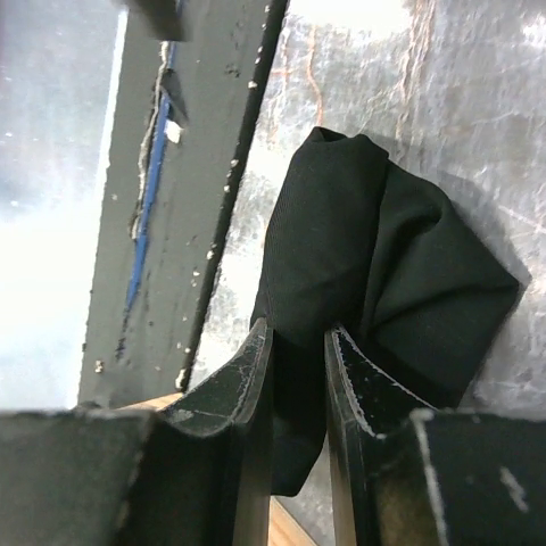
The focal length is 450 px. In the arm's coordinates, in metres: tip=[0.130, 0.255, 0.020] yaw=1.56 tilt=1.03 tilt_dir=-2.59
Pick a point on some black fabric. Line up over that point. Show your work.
Black fabric: at (371, 250)
Where the gripper would land: (327, 330)
Offset right in the picture ≈ 0.030 m
Offset up in the picture ≈ 0.028 m
Picture right, in the arm's axes = (cos(yaw), sin(yaw)) = (cos(1.56), sin(1.56)) = (0.011, 1.000)
Picture up, in the arm's axes = (-sin(yaw), cos(yaw)) = (-1.000, 0.011)
Move = offset right × picture right + offset up × picture up = 0.030 × (0.011, 1.000) + 0.028 × (-1.000, 0.011) = (-0.028, 0.030) m
Target = tip + move = (0.130, 0.255) + (-0.028, 0.030) = (0.102, 0.285) m
Distance to move = √((-0.028)² + 0.030²) = 0.041 m
Lined up before moving (within 0.02 m)? 0.041 ≥ 0.02, so no
